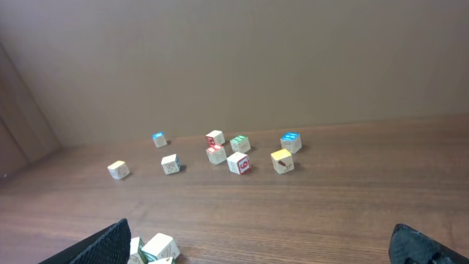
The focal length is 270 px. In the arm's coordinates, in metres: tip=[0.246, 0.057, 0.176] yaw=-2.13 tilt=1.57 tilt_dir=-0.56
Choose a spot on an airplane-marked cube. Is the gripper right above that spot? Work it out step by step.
Airplane-marked cube: at (282, 158)
Where the gripper would land: below the image
Error right in the image ≈ 0.001 m
Error up in the image ≈ 0.337 m
Image right, in the arm's axes = (cos(yaw), sin(yaw)) = (cos(-2.13), sin(-2.13)) = (-0.531, -0.848)
Image up, in the arm's axes = (-sin(yaw), cos(yaw)) = (0.848, -0.531)
Move = error right · image right + error up · image up = 0.001 · (-0.531, -0.848) + 0.337 · (0.848, -0.531) = (0.285, -0.180) m
Target = tip + move = (0.246, 0.057) + (0.285, -0.180) = (0.531, -0.123) m
Length of the move = √(0.285² + (-0.180)²) = 0.337 m
Lined up (within 0.02 m)? 0.337 ≥ 0.02, so no
